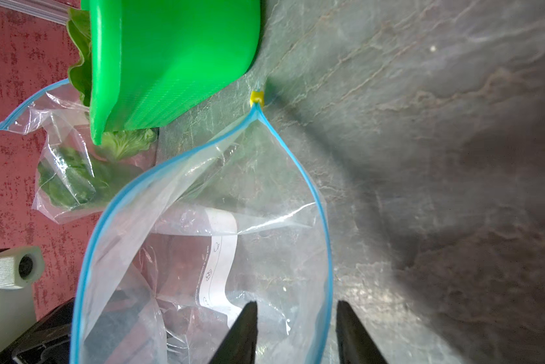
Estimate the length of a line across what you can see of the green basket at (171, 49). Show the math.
Actual size: about 9.6 cm
Edges: (92, 72), (244, 72)
Size in the image = 244 - 92 = 152 px
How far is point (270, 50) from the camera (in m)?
0.160
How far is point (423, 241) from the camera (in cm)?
9.4
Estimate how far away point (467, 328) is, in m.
0.084
